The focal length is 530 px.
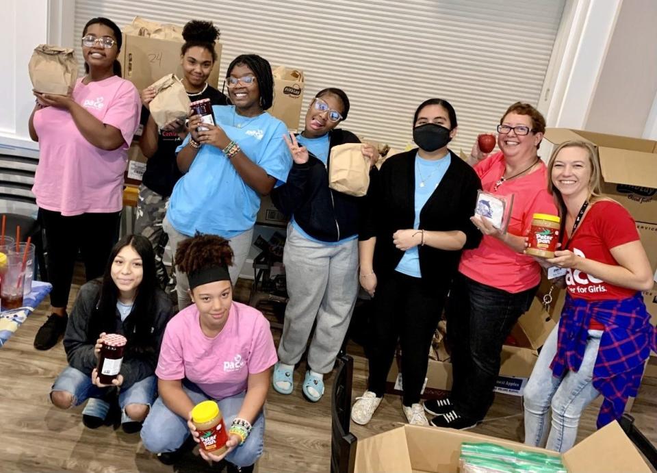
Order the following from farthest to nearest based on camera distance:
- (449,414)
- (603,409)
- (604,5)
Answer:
(604,5), (449,414), (603,409)

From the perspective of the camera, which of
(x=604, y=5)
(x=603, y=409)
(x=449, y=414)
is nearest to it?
(x=603, y=409)

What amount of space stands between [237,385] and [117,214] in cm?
119

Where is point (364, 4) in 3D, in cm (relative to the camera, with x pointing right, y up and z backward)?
(23, 147, -338)

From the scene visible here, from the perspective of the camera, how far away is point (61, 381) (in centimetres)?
213

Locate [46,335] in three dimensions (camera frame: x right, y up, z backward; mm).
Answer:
(-1452, -507, -2742)

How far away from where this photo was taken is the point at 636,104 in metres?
3.23

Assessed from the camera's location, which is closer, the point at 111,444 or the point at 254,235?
the point at 111,444

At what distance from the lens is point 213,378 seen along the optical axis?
200 centimetres

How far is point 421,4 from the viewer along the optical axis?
3379 mm

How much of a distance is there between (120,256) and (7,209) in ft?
5.82

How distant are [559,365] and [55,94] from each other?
237cm

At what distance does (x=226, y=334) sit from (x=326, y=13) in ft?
7.67

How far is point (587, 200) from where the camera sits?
1919mm

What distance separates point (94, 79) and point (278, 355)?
1628mm

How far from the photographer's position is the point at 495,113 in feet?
11.9

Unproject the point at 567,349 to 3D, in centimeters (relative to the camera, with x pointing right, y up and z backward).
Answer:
(89, -42, -197)

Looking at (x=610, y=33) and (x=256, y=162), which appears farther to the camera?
(x=610, y=33)

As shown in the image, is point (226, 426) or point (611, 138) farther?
point (611, 138)

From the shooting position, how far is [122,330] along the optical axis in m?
2.16

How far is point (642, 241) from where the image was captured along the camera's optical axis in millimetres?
2660

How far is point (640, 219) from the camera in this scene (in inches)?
104

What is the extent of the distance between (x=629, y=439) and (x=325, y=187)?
4.74 ft
